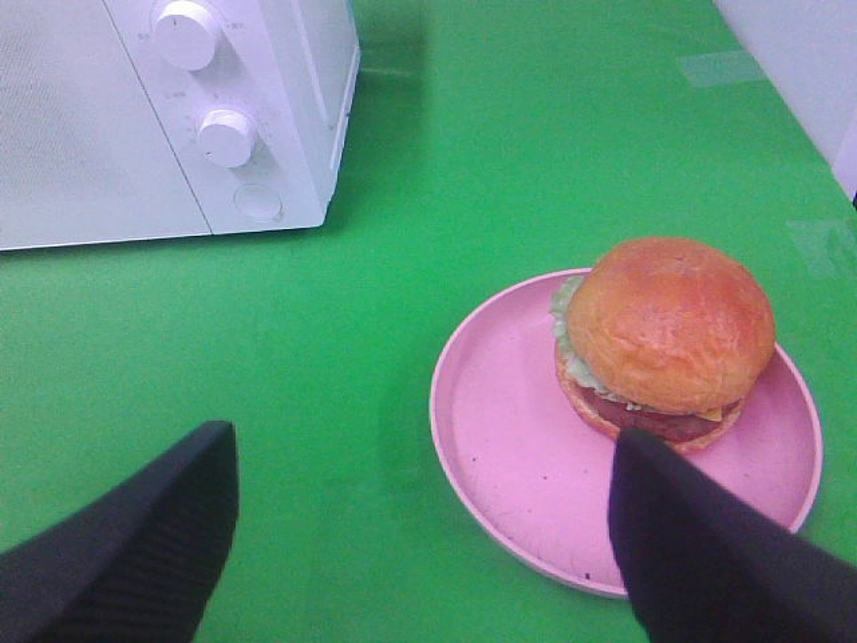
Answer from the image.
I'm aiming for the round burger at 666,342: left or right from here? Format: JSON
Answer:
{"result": "right"}
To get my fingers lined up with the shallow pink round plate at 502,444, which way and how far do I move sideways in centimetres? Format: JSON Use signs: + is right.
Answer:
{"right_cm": 4.9}
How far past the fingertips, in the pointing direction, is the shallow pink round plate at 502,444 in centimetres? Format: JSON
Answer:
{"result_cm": 24.0}
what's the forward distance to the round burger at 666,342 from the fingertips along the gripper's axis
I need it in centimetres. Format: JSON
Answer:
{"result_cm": 18.3}
